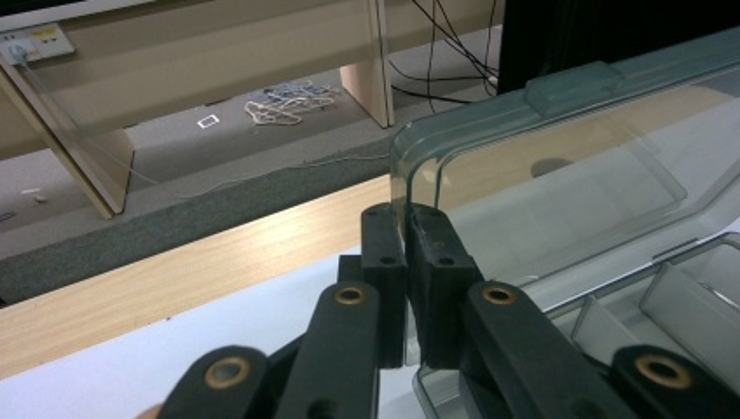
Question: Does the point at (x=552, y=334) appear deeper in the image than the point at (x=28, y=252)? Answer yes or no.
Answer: no

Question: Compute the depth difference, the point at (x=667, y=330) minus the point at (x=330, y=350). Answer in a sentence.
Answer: Relative to the camera, the point at (x=667, y=330) is deeper than the point at (x=330, y=350) by 15.3 centimeters.

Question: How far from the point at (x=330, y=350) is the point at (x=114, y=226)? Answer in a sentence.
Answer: The point at (x=114, y=226) and the point at (x=330, y=350) are 171.5 centimeters apart.

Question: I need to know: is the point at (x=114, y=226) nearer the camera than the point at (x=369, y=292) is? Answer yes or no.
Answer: no

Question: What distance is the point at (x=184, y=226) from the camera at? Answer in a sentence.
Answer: Seen from the camera, the point at (x=184, y=226) lies at a depth of 141.5 centimeters.

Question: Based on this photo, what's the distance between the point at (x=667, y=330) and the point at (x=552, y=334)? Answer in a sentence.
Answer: From the point at (x=667, y=330) to the point at (x=552, y=334) it is 21.1 centimeters.

